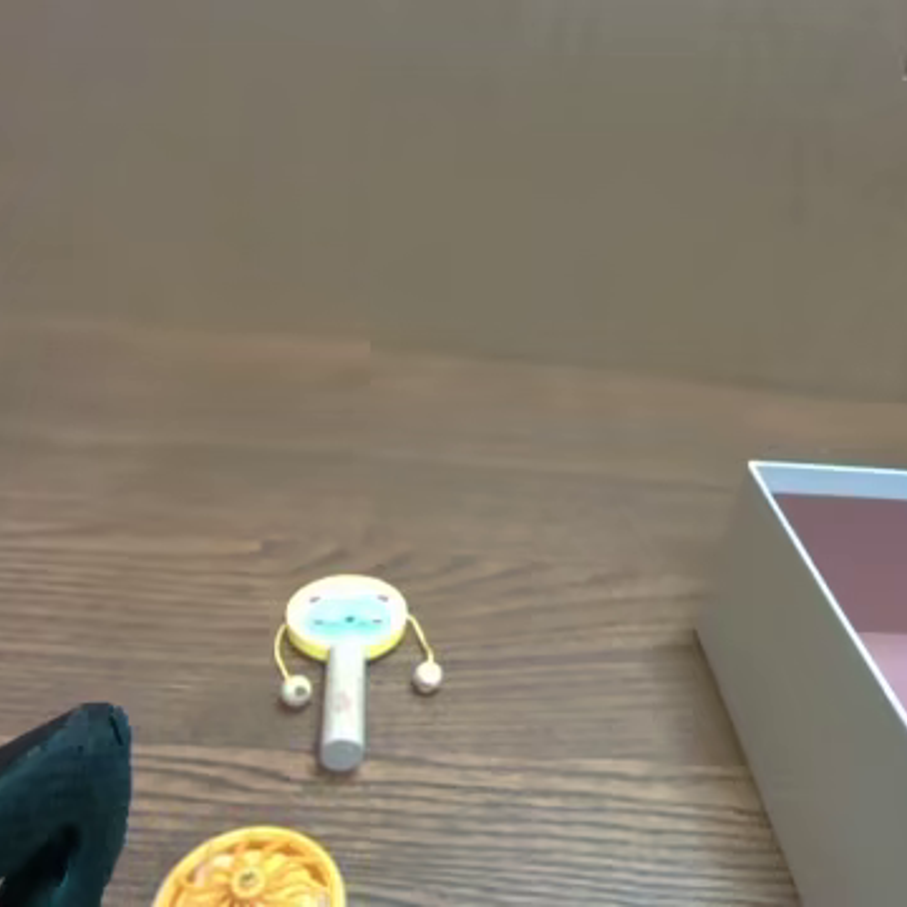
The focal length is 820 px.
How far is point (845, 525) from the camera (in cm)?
35.9
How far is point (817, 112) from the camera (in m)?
0.546
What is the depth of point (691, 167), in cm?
55.9
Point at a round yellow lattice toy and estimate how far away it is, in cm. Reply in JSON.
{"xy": [260, 867], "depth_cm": 22.7}
